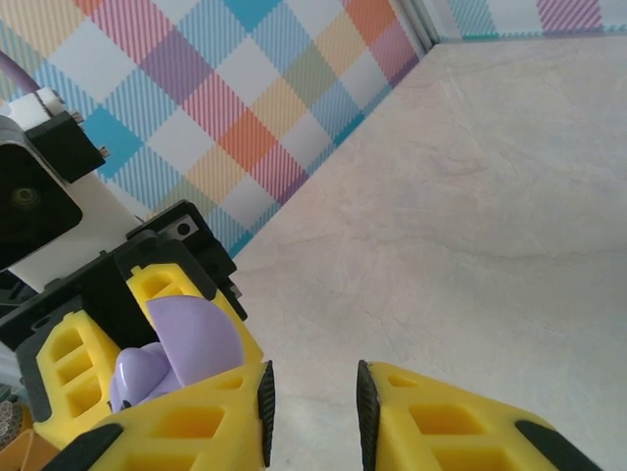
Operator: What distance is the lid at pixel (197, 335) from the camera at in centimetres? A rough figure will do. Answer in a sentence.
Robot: It's about 10 centimeters away.
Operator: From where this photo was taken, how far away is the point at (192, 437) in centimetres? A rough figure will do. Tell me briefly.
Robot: 7 centimeters from the camera.
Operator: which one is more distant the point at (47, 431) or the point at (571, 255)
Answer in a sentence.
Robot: The point at (571, 255), it's more distant.
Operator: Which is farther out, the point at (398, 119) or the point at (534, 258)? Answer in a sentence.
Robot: That would be the point at (398, 119).
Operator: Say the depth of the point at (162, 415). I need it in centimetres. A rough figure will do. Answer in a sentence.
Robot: That's 7 centimeters.
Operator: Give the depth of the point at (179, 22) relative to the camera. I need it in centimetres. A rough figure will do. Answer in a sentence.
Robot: The point at (179, 22) sits about 62 centimeters away.
